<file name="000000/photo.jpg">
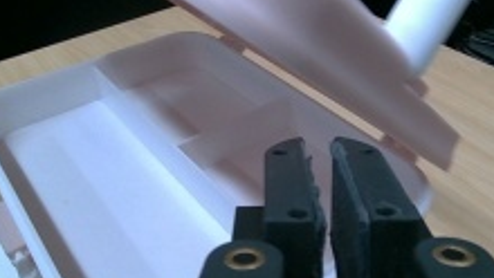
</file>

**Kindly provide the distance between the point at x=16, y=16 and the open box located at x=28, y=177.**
About 850 millimeters, straight-line.

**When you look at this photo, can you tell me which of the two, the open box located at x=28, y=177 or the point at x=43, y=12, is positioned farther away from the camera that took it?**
That would be the point at x=43, y=12.

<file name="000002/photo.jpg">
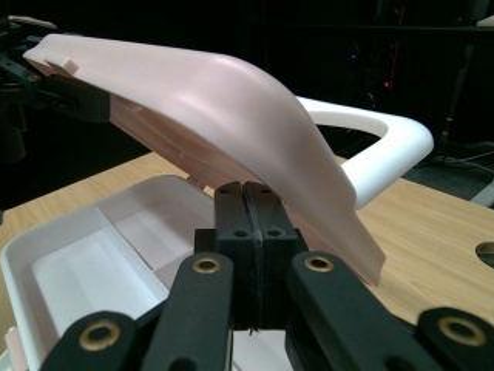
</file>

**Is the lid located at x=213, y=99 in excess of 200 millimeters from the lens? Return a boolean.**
False

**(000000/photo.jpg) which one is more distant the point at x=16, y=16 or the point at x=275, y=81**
It would be the point at x=16, y=16.

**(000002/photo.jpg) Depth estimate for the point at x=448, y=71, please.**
1805 millimeters from the camera.

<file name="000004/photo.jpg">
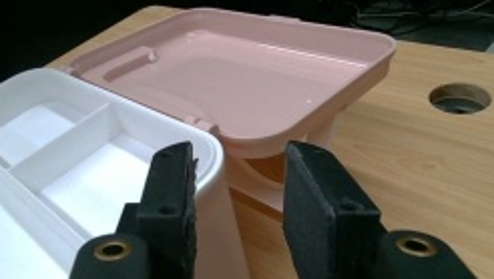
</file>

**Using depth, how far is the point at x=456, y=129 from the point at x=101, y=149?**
Somewhere around 292 millimeters.

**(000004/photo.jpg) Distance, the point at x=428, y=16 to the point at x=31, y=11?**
It's about 1559 millimeters.

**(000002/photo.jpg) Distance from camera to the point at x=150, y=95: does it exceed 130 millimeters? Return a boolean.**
False

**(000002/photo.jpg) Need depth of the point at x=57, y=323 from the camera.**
Somewhere near 209 millimeters.

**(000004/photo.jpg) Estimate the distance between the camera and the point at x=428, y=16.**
I'd estimate 1907 millimeters.

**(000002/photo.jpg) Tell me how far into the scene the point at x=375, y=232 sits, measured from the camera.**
The point at x=375, y=232 sits about 430 millimeters away.

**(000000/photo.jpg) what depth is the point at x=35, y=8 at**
Roughly 1016 millimeters.

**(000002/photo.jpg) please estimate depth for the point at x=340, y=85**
It's 1687 millimeters away.

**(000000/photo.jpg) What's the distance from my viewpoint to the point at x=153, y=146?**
Estimated at 272 millimeters.

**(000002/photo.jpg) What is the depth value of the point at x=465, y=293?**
I'd say 349 millimeters.

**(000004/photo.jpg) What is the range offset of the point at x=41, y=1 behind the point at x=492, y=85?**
Something like 673 millimeters.

